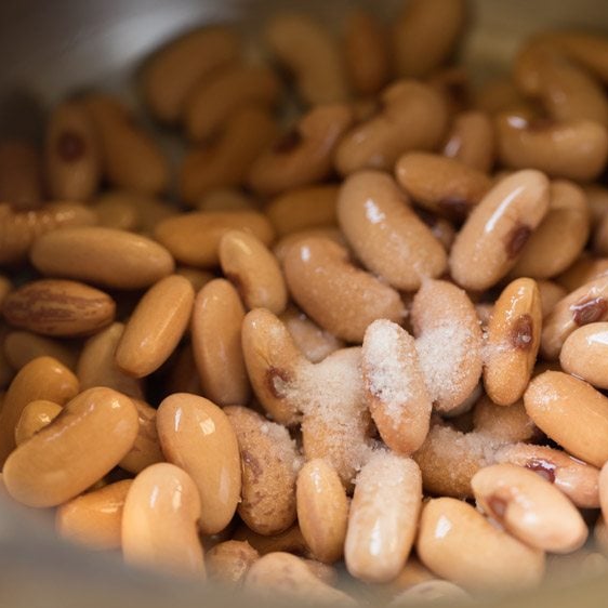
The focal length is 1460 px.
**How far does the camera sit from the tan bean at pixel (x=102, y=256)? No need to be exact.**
0.16 m

